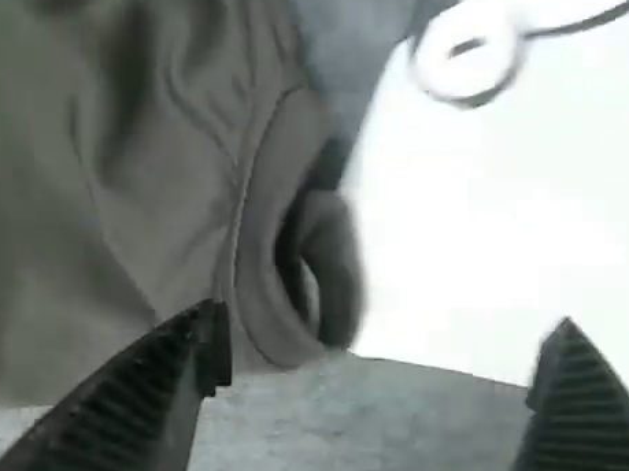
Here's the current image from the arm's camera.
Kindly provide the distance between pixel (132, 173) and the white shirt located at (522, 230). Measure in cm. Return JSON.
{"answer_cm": 11.8}
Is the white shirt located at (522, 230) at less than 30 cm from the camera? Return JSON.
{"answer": true}
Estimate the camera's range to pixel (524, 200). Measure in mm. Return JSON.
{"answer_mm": 182}
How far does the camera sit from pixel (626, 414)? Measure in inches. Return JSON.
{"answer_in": 3.9}
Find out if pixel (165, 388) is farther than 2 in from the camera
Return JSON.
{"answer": true}
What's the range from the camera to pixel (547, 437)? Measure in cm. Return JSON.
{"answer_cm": 9.6}
